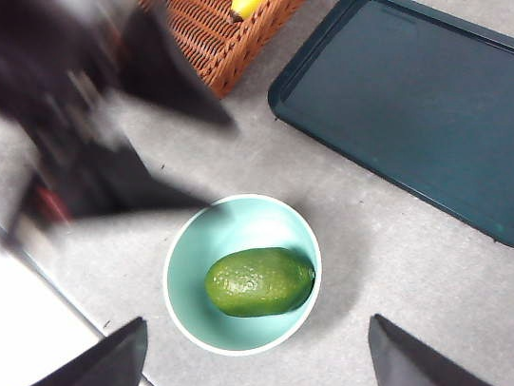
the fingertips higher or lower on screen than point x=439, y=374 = higher
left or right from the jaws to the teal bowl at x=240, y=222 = left
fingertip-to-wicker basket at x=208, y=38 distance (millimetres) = 406
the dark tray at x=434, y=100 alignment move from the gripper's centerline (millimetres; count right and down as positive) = [+154, -39]
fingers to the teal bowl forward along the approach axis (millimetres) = 235
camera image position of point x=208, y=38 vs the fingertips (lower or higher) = higher
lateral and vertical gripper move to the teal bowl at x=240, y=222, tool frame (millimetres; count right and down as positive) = [-15, +56]
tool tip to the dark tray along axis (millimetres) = 284
